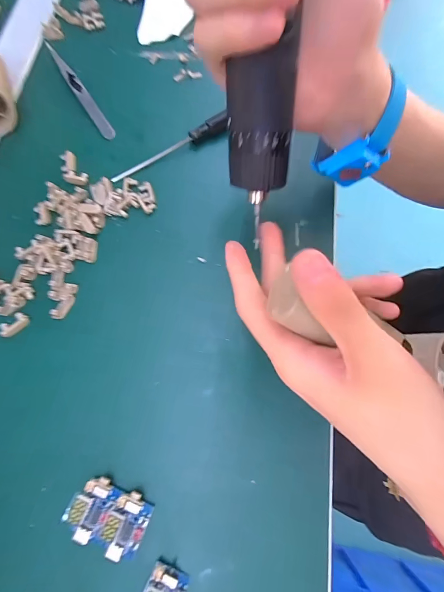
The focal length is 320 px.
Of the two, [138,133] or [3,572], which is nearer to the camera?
[3,572]

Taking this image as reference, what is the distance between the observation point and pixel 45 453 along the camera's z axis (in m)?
0.22

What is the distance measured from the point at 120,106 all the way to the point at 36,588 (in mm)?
352

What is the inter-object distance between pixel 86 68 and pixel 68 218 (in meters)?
0.16

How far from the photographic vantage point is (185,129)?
0.27 metres

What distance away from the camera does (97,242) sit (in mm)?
253

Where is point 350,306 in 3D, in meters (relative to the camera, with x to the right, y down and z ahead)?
(0.057, 0.004, 0.138)

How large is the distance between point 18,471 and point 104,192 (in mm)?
202

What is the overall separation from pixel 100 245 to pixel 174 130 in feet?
0.40

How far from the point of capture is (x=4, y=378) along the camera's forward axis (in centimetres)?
23.0

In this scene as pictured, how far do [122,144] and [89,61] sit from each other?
0.342ft

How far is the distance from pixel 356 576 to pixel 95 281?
0.76 meters

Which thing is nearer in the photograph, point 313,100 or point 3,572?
point 313,100

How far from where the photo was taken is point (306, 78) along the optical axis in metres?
0.15

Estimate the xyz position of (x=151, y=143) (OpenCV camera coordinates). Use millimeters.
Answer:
(-62, -137, 276)

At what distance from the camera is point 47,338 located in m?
0.24

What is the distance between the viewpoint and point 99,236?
0.25 metres

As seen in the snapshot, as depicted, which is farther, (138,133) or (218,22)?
(138,133)

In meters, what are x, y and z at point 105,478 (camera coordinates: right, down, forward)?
(-0.071, 0.112, 0.207)

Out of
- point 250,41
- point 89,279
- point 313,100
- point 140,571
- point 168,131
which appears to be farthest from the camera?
point 168,131

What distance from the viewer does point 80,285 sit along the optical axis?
24.6 centimetres

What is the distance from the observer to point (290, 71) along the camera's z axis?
0.15 meters

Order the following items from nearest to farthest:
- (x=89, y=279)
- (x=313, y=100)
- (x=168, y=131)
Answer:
1. (x=313, y=100)
2. (x=89, y=279)
3. (x=168, y=131)
